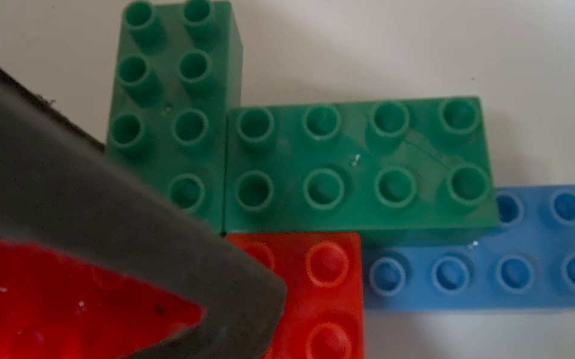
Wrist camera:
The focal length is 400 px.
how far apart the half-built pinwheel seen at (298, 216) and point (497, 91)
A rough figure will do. 0.09 m
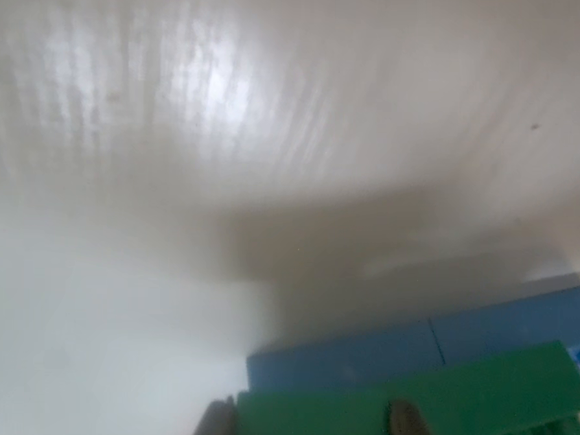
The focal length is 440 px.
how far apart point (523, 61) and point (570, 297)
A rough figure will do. 0.12 m
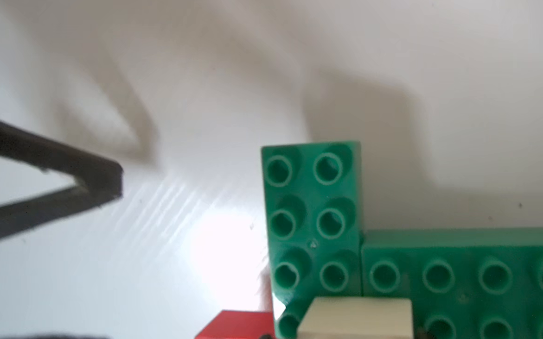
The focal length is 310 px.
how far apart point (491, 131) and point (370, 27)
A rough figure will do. 0.06 m
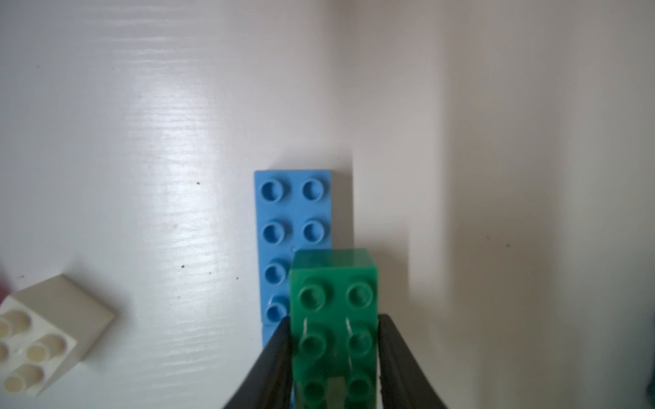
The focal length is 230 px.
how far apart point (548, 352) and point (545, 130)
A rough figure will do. 0.13 m
